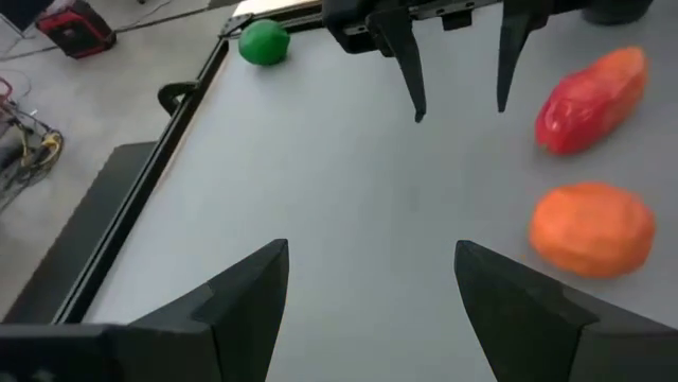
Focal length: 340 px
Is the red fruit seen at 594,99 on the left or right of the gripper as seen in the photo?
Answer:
For the red fruit seen at 594,99, it's right.
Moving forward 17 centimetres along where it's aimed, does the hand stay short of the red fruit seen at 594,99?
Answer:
yes
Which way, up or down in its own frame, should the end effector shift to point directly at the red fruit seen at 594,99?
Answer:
It's up in the gripper's frame.
